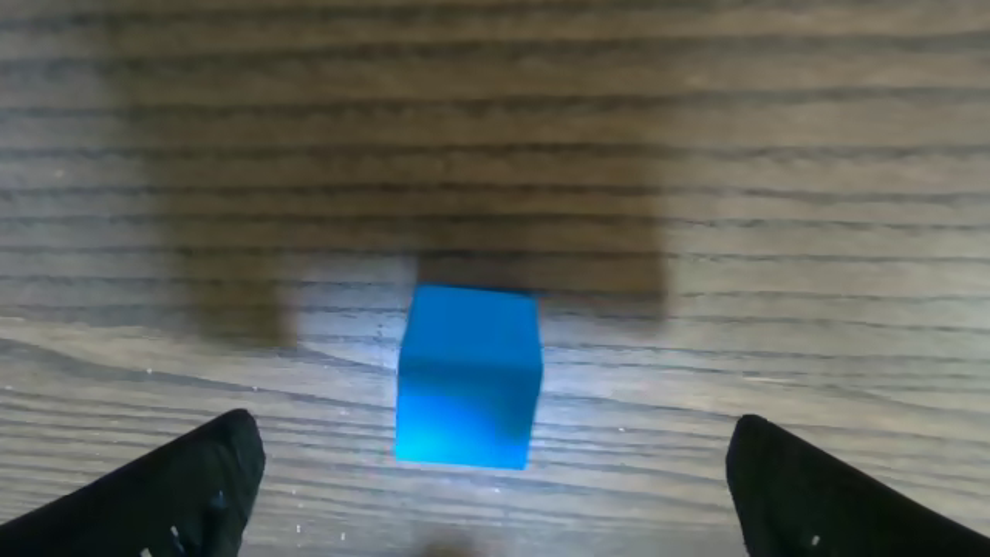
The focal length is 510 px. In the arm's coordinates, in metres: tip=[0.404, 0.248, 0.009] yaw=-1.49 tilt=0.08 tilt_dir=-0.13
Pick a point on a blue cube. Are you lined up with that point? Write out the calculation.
Blue cube: at (472, 355)
Going straight down, the gripper lands at: (494, 439)
Offset right in the image ≈ -0.004 m
Offset up in the image ≈ 0.019 m
Image right, in the arm's axes = (cos(yaw), sin(yaw)) = (cos(-1.49), sin(-1.49)) = (0.081, -0.997)
Image up, in the arm's axes = (-sin(yaw), cos(yaw)) = (0.997, 0.081)
Move = offset right × image right + offset up × image up = -0.004 × (0.081, -0.997) + 0.019 × (0.997, 0.081) = (0.019, 0.006) m
New position = tip + move = (0.404, 0.248) + (0.019, 0.006) = (0.423, 0.254) m
Distance to move = √(0.019² + 0.006²) = 0.01992 m
Lined up (within 0.02 m)? 0.01992 < 0.02, so yes
